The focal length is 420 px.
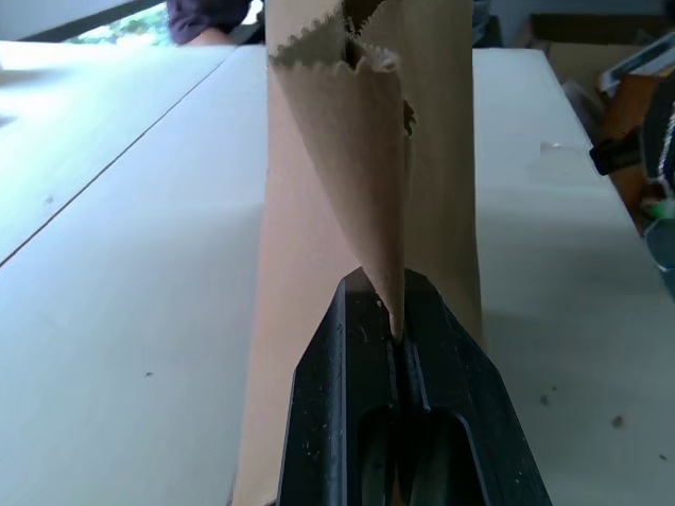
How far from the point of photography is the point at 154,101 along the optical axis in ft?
1.495

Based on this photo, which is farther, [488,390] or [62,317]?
[62,317]

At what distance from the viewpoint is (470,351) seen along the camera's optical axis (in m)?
0.066

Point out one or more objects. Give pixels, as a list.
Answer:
- brown paper (358,157)

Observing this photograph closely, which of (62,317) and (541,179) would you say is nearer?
(62,317)

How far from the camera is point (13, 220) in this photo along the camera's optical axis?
294mm

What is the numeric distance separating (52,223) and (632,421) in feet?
1.155

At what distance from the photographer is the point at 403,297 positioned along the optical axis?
2.80 inches

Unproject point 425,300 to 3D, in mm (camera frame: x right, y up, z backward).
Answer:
(15, -8, -71)

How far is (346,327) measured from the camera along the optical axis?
2.60 inches

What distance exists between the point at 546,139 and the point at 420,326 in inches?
13.82

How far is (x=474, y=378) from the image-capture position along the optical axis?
62mm

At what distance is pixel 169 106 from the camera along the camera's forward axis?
17.42 inches

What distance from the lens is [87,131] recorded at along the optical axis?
404mm

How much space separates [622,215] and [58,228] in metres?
0.382

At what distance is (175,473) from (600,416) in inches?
6.71

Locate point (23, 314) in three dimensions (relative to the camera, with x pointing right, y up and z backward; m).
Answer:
(-0.170, -0.033, -0.224)
